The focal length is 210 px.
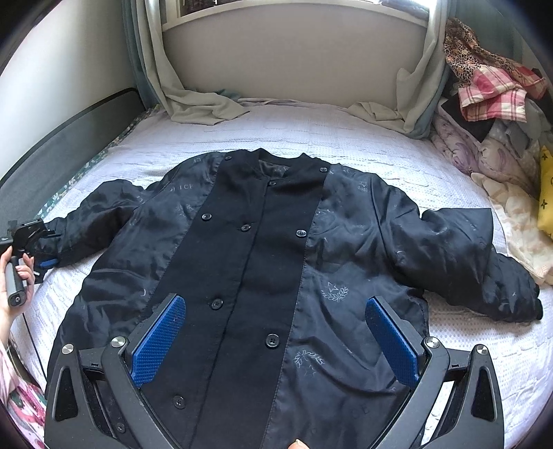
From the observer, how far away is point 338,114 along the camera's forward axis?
0.72 metres

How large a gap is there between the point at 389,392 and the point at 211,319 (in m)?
0.20

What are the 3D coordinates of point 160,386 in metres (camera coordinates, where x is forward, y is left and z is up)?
(0.158, 0.118, -0.159)

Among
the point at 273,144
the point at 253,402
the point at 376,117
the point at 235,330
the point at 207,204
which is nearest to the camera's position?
the point at 253,402

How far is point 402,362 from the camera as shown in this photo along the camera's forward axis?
0.06 m

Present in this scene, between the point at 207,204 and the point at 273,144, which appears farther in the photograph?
the point at 273,144

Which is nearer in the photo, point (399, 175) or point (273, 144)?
point (399, 175)

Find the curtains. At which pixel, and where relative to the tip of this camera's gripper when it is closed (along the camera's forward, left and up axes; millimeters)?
[194, 104], offset (627, 347, 612)

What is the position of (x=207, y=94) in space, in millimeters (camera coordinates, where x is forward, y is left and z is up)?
(745, 285, 616)

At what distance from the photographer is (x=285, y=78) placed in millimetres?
740

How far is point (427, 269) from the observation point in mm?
207

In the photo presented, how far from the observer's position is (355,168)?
17.18 inches

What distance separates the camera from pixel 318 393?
0.508ft

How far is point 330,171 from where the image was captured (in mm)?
373

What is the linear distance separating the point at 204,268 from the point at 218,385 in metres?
0.15

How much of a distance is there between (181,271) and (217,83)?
0.94 metres

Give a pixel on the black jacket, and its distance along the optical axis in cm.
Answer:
(277, 263), 27.4 cm

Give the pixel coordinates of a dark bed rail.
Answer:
(69, 138)

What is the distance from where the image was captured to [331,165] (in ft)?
1.30

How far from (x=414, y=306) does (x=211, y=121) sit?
81.5cm
